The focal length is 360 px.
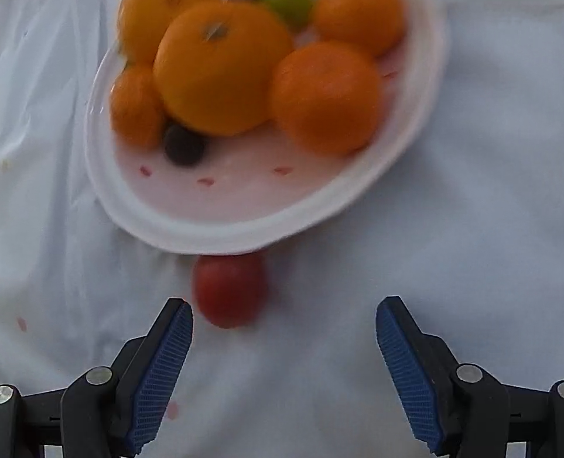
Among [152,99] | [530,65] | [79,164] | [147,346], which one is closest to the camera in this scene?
[147,346]

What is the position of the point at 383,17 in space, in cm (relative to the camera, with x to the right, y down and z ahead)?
(4.1, -8.4, 12.1)

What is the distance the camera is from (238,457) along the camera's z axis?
13.5cm

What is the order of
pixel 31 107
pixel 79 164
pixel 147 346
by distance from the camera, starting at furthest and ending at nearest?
pixel 31 107
pixel 79 164
pixel 147 346

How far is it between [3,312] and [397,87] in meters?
0.281

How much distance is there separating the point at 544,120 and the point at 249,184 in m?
0.130

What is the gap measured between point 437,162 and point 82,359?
0.208m

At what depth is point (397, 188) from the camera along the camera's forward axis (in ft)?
0.428

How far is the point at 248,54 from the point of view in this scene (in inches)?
4.87

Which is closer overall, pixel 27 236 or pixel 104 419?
pixel 104 419

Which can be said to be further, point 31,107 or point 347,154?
point 31,107

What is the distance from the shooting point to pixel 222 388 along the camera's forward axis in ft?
0.485

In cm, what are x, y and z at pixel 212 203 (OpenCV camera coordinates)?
(-3.1, -1.2, 16.2)

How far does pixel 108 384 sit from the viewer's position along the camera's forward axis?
0.073 meters

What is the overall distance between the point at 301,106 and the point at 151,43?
0.310ft

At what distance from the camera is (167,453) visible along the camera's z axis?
0.483ft

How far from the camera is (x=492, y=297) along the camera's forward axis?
0.110 m

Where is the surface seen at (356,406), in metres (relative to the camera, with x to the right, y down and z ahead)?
(0.028, 0.067, 0.123)

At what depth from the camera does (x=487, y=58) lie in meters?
0.121

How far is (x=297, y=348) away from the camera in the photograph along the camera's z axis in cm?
13.8

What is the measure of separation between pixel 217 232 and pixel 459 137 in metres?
0.100

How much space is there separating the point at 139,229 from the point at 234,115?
6.4 centimetres

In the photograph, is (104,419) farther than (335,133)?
No
